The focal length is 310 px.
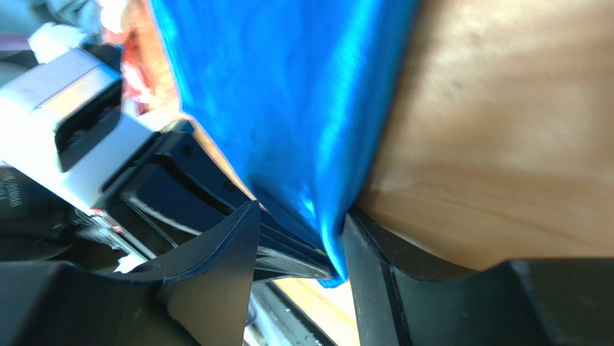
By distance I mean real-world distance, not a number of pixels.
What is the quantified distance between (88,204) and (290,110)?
114 mm

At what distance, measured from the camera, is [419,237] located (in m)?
0.118

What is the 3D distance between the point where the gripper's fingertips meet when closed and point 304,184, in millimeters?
27

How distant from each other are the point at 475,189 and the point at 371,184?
4.6 centimetres

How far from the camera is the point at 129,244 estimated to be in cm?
17.1

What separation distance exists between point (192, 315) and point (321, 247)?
132 millimetres

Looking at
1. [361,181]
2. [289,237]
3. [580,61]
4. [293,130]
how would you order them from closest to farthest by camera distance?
1. [580,61]
2. [361,181]
3. [293,130]
4. [289,237]

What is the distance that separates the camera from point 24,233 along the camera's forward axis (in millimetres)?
177

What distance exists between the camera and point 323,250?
0.190 m

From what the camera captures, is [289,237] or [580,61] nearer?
[580,61]

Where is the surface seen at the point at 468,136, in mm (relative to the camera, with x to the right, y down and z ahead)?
(44, -9, 82)

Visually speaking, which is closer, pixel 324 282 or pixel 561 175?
pixel 561 175

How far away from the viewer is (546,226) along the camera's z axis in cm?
7.5

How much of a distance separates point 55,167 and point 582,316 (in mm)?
183

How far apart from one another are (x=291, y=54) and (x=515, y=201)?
0.098 meters

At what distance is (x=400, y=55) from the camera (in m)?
0.087

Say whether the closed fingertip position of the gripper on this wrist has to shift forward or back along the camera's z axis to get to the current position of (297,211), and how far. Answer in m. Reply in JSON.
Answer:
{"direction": "forward", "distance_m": 0.043}

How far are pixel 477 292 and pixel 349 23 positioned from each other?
81 mm

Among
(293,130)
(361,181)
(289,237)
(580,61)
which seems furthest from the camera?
(289,237)

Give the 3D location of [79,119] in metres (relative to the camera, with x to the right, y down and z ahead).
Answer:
(-0.096, -0.022, 0.131)

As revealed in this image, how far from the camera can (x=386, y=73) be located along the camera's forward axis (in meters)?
0.092

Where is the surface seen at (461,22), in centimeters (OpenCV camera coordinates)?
(3.6, -3.4, 7.0)

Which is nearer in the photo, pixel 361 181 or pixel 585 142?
pixel 585 142

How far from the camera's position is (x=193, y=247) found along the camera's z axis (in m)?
0.090

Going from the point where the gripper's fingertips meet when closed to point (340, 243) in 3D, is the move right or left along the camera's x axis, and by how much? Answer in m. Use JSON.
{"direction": "right", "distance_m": 0.020}

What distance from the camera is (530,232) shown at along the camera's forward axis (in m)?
0.079

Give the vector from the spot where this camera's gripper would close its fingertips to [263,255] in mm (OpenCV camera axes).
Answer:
(-24, 33, 38)
